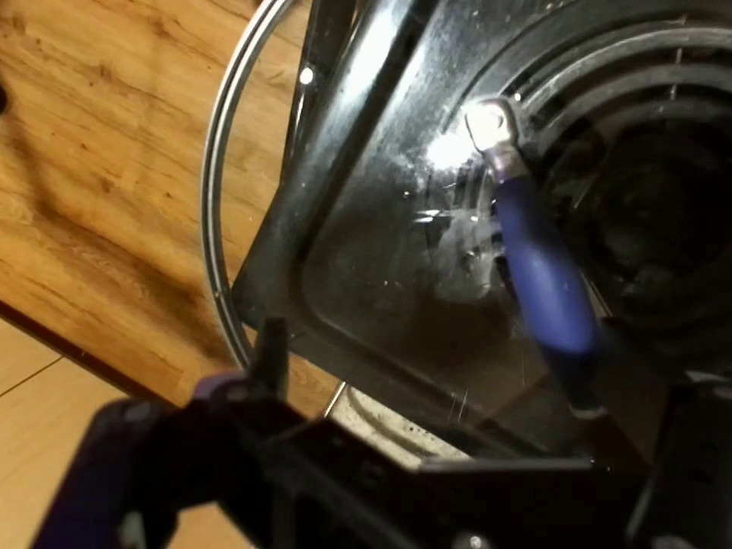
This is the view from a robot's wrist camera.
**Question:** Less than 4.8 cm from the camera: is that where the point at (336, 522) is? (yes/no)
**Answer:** No

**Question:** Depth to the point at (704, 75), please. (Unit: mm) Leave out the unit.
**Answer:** 222

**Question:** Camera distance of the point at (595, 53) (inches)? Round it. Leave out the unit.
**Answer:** 9

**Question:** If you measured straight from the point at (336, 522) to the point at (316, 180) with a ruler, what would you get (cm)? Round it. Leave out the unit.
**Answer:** 20

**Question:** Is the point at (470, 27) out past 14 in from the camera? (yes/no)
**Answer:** No

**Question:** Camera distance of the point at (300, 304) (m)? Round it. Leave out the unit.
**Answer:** 0.29

